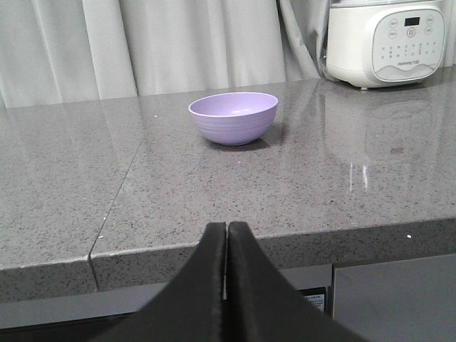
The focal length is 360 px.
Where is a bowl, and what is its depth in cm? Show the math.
Pixel: (231, 119)
Edges: (193, 118), (273, 118)
Size in pixels = 273 - 193 = 80 px
Real size ~ 11.3 cm
Depth = focal length * real size / size in pixels = 360 * 11.3 / 80 = 50.9 cm
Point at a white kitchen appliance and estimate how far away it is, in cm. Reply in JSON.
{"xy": [387, 43], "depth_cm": 68.0}
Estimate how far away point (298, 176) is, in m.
0.420
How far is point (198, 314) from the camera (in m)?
0.067
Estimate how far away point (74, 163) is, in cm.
51.8
